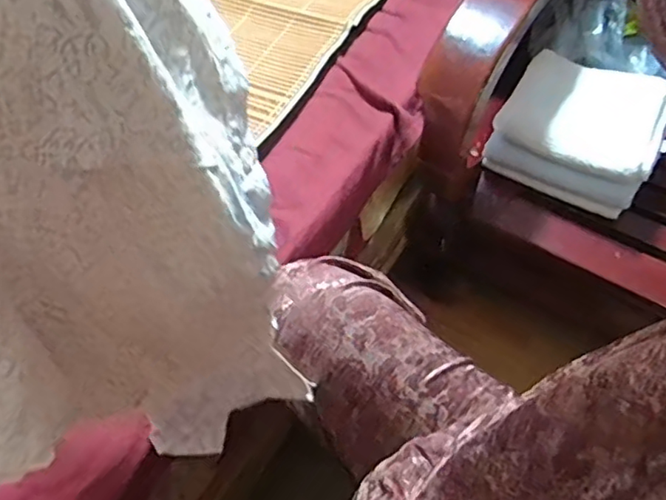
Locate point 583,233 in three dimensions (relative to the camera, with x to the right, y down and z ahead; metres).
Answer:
(0.316, -0.021, 0.741)

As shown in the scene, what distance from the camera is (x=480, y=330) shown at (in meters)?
1.05

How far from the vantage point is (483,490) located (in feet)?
0.88

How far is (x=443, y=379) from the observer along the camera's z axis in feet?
1.77

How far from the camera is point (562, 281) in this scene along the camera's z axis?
0.78 metres

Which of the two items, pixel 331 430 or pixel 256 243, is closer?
pixel 256 243

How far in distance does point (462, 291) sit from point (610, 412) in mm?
790

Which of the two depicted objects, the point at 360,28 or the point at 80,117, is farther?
the point at 360,28

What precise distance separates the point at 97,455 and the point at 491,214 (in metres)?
0.54

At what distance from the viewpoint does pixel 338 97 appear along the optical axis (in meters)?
0.71

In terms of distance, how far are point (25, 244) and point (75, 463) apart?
10.65 inches

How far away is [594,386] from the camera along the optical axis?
0.756 ft

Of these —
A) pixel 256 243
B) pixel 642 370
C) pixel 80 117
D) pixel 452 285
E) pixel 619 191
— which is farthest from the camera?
pixel 452 285

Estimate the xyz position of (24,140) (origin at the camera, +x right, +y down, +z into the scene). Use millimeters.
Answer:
(-138, -49, 268)

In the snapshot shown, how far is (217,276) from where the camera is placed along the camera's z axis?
40.6cm

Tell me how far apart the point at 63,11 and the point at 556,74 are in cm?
68.0

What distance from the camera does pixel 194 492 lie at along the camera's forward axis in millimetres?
633

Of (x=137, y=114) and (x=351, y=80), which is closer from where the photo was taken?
(x=137, y=114)

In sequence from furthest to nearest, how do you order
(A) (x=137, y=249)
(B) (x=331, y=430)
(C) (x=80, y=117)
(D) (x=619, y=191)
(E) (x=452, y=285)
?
(E) (x=452, y=285) → (D) (x=619, y=191) → (B) (x=331, y=430) → (A) (x=137, y=249) → (C) (x=80, y=117)

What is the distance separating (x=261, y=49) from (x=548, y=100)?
368 millimetres

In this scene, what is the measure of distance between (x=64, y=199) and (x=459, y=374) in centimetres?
38.4

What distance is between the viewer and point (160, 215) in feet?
1.13

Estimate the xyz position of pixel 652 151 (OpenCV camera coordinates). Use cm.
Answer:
(36.8, -11.3, 67.7)
